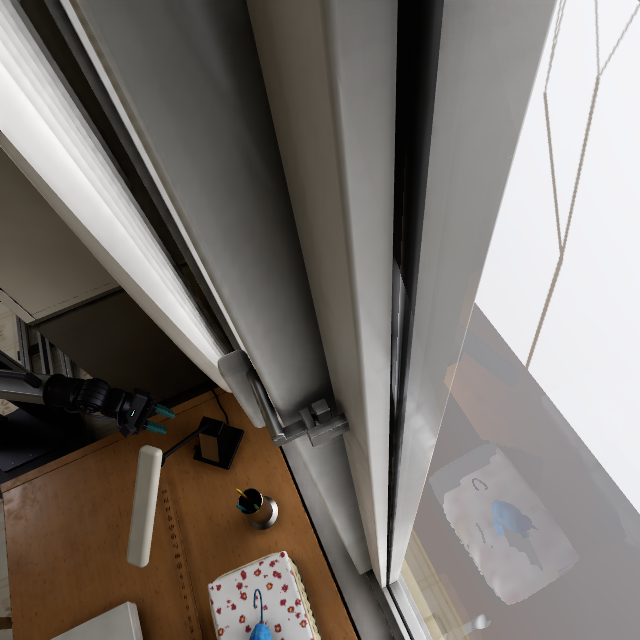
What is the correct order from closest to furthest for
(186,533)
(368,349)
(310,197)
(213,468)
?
(310,197) → (368,349) → (186,533) → (213,468)

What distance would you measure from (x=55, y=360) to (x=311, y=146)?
9.300ft

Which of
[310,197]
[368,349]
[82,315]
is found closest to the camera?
[310,197]

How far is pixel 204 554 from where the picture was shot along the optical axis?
1.28 meters

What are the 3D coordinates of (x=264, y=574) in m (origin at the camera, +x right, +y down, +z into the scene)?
(-0.125, 0.574, 1.109)

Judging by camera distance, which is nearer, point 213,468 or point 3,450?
point 213,468

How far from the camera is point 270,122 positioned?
5.51 inches

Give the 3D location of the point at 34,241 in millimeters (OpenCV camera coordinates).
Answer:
(-448, -123, 772)

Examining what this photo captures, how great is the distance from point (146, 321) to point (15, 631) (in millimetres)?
1009

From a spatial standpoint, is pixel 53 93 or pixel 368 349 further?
pixel 53 93

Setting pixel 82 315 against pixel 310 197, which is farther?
pixel 82 315

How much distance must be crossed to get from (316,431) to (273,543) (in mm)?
1131

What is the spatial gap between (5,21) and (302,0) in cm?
48.0

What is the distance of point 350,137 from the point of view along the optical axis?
0.09 metres

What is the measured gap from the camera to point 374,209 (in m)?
0.11

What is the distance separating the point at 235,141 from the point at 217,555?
1.34 meters

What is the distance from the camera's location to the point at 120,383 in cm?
210.5

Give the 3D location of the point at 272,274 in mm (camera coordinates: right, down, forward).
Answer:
(-19, -18, 192)

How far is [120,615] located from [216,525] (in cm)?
28.9

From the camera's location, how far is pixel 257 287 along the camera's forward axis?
19.4 cm

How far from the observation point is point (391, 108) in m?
0.09

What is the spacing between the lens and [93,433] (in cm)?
232.7

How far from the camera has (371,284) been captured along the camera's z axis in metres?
0.13
